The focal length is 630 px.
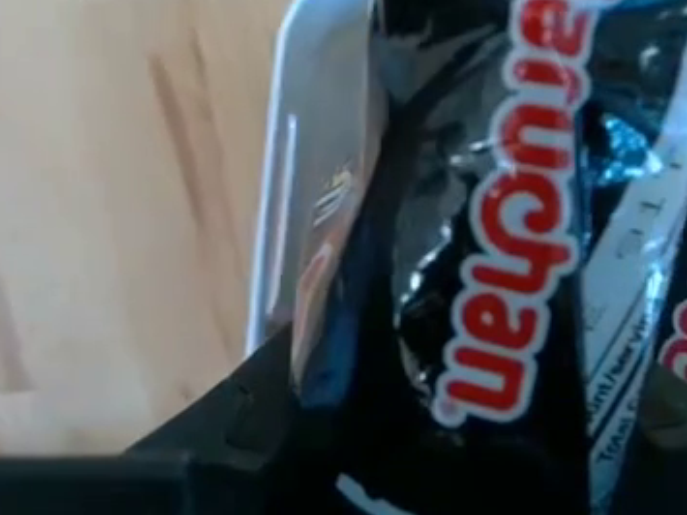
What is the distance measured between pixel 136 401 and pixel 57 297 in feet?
0.167

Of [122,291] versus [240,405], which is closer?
[240,405]

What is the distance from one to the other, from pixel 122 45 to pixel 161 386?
0.422ft

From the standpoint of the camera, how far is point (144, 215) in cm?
23.4

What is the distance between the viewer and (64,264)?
239 mm

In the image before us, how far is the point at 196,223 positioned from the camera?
0.234 m

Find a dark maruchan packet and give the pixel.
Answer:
(533,163)

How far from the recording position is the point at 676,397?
0.219 ft

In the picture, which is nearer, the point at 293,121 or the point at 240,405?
the point at 240,405

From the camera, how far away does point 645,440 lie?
0.060 m

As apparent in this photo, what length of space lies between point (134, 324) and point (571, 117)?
0.712 feet

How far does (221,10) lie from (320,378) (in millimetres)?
184

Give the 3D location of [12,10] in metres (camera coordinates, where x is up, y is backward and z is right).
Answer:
(0.086, -0.217, -0.116)

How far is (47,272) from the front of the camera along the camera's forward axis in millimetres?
240

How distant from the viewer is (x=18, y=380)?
0.252m

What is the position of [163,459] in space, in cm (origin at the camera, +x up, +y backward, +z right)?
(-1.1, -3.6, -1.0)

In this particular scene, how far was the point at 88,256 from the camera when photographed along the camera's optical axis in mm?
238
